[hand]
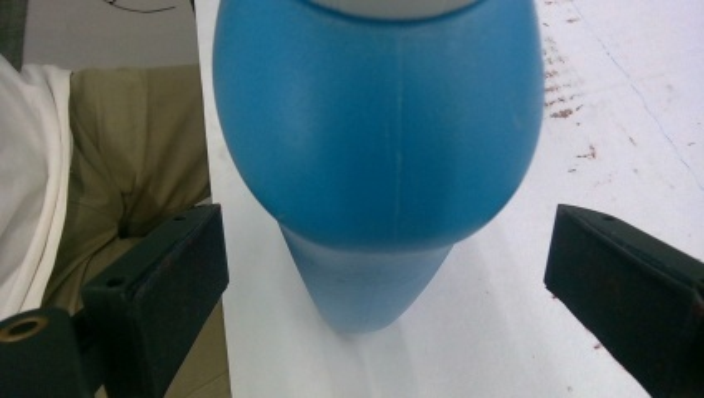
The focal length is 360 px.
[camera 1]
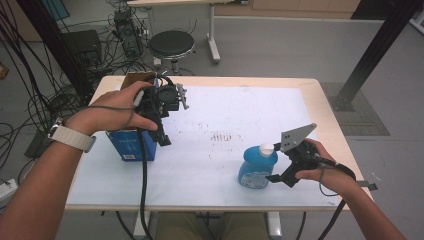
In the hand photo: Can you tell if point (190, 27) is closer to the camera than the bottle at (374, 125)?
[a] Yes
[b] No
b
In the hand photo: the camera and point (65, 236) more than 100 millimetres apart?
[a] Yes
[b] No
a
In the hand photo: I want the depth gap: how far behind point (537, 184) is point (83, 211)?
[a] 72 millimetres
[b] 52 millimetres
a
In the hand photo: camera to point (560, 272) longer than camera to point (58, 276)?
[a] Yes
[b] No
b
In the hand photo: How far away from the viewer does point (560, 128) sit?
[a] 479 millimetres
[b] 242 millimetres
b
